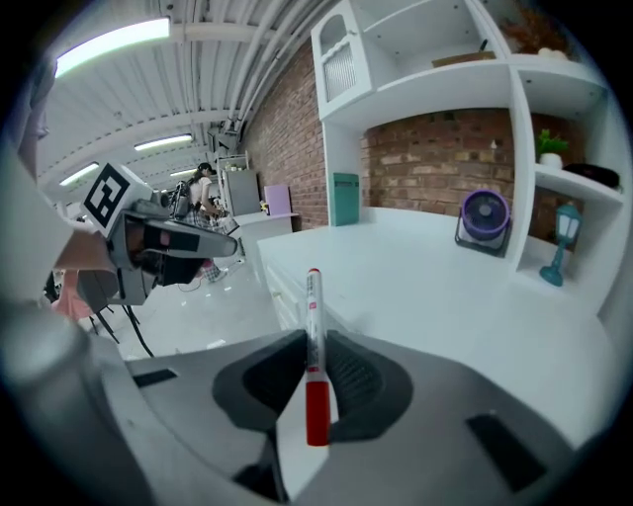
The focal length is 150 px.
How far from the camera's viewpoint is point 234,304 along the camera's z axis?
137.0 centimetres

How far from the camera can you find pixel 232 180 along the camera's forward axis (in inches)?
83.93

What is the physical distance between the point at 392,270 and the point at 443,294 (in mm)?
109

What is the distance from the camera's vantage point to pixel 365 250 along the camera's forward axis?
1.322 feet

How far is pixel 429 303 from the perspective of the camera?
187 mm

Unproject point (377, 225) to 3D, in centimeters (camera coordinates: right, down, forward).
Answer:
(28.6, -14.8, 68.8)

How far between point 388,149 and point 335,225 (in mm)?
500

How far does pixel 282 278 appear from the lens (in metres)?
0.391

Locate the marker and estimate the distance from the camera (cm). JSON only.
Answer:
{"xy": [314, 297], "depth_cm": 12.7}

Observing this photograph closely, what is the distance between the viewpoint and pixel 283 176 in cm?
165.2

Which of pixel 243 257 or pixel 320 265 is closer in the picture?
pixel 320 265

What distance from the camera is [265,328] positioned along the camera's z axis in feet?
3.618

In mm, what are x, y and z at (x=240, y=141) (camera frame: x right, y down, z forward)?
(-1934, -2868, 2949)

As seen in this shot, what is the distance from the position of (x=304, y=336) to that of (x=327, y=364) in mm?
29

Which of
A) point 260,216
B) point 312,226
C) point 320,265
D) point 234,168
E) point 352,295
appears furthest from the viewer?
point 234,168

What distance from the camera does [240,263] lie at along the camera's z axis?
227.4cm

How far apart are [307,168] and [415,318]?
141.5 centimetres

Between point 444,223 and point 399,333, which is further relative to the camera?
point 444,223
